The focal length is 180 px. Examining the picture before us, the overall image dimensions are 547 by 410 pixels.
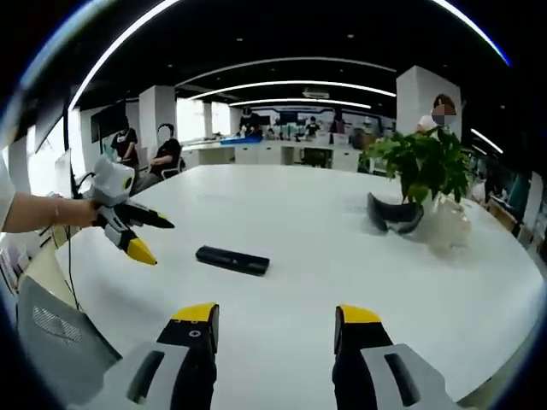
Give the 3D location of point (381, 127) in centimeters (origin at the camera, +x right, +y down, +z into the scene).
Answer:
(353.1, -305.9, 462.3)

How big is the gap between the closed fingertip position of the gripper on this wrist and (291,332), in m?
0.128

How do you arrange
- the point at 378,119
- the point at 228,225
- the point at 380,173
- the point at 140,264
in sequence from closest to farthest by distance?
the point at 140,264, the point at 228,225, the point at 380,173, the point at 378,119

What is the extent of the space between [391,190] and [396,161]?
0.392 metres

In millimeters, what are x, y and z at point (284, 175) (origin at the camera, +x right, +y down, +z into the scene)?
(49, -228, 901)

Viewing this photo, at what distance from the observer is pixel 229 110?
16.355ft

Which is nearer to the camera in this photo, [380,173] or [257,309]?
[257,309]

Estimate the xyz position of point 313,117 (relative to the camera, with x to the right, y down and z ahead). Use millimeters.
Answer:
(1151, -3066, 4673)

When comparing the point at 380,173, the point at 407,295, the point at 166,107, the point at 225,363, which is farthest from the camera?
the point at 166,107

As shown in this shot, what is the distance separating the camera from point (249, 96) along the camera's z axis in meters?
4.736

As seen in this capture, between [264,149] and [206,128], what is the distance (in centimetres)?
336.7

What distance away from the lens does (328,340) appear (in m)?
0.195

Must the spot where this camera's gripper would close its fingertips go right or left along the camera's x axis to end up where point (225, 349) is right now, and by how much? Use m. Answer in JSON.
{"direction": "left", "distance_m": 0.075}

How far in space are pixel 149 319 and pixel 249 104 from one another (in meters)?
6.111

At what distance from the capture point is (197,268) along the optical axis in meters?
0.318

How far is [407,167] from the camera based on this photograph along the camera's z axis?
38.1 cm

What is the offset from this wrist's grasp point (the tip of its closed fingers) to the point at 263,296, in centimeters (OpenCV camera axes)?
(-2.9, 6.6, 14.0)

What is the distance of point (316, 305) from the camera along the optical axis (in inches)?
9.83

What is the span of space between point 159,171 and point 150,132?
190.5cm

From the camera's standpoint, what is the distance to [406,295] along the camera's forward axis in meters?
0.238

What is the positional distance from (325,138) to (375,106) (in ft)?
11.833

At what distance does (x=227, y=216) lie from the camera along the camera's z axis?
506 millimetres

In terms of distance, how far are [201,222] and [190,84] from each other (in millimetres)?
4684

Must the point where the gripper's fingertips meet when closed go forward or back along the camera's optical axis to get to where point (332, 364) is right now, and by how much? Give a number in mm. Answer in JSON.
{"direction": "forward", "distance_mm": 34}

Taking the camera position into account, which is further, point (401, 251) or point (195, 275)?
point (401, 251)

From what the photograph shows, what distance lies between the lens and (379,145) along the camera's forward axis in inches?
19.22

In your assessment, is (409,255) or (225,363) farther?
(409,255)
